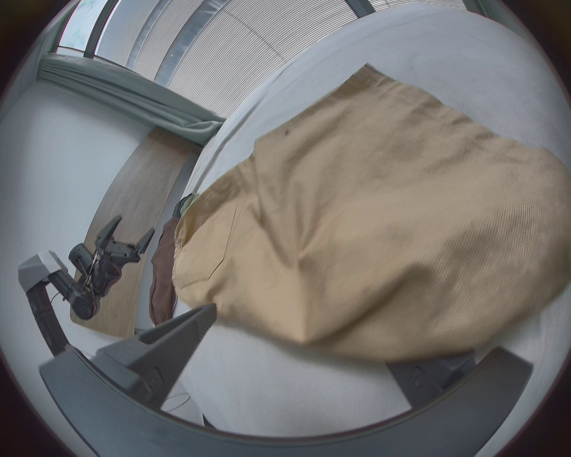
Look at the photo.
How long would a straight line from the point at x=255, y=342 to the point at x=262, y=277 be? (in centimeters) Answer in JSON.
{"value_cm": 7.6}
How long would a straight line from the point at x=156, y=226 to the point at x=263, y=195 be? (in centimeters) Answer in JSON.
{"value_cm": 98.8}
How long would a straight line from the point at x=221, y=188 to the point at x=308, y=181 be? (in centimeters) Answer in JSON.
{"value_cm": 16.7}
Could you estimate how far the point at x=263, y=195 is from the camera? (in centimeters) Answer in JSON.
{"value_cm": 14.8}
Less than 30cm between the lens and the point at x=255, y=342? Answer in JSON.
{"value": true}
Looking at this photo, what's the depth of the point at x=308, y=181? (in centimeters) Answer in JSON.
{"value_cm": 12.7}
